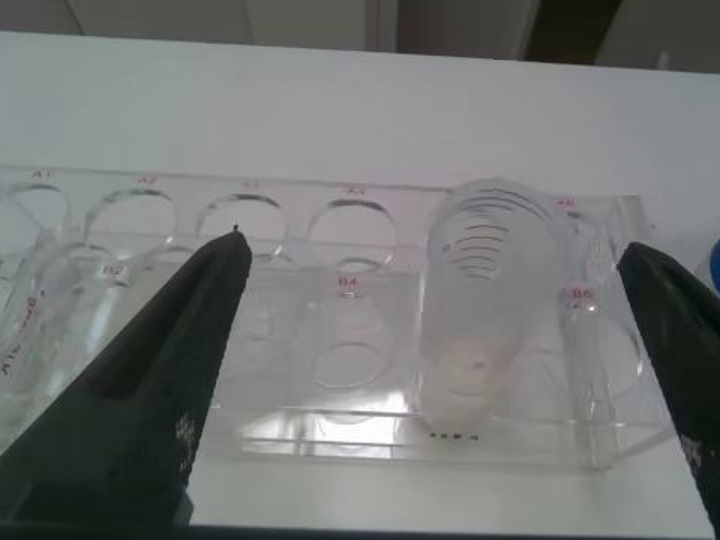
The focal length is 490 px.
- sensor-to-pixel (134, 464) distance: 3 inches
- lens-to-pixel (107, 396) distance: 3 inches
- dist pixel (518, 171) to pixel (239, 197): 6 inches
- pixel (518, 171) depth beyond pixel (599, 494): 3 inches
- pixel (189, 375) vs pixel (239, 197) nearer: pixel (189, 375)
